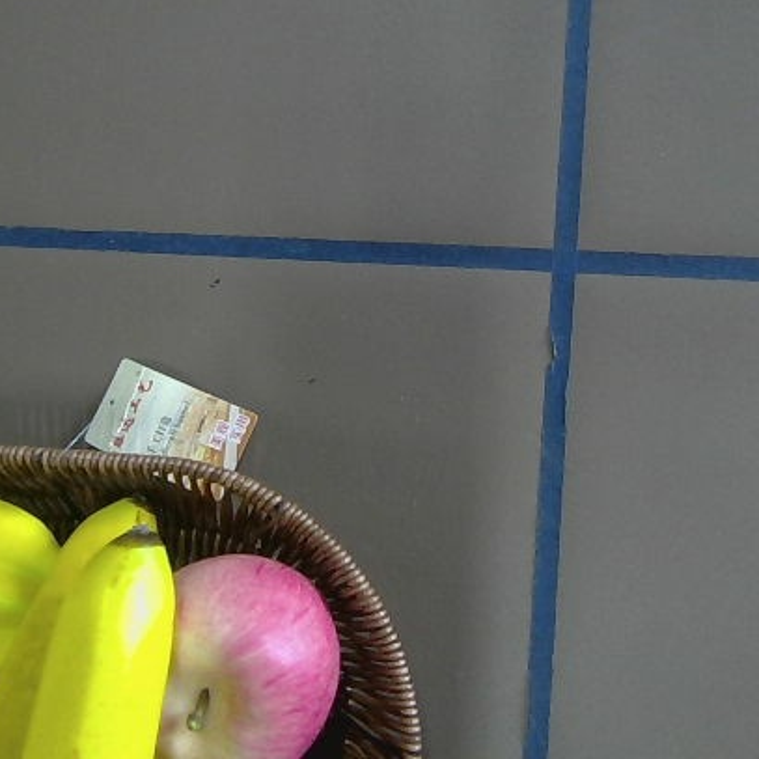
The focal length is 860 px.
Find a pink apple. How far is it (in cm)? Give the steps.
Pixel: (254, 674)
Endpoints: (175, 653), (338, 670)
Size in the image = √((338 - 175)² + (670 - 653)²) = 164 px
Physical size ≈ 6.2 cm
Distance from the camera = focal length × physical size / size in the image = 860 × 6.2 / 164 = 32.5 cm
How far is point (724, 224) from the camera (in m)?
0.369
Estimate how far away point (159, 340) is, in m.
0.406
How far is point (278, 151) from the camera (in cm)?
40.3
